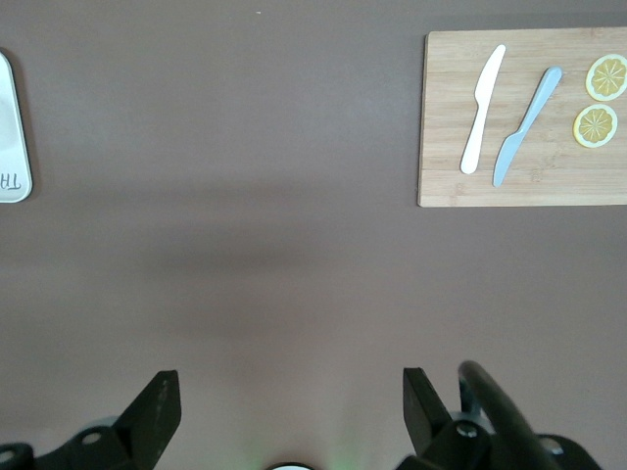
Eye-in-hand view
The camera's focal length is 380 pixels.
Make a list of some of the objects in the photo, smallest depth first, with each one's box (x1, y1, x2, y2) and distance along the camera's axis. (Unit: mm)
1. light blue knife: [493, 67, 562, 187], 512 mm
2. lemon slice: [586, 54, 627, 102], 514 mm
3. white knife: [460, 44, 506, 174], 516 mm
4. lemon slice: [573, 104, 618, 148], 528 mm
5. wooden cutting board: [418, 27, 627, 207], 543 mm
6. white tray: [0, 53, 32, 203], 569 mm

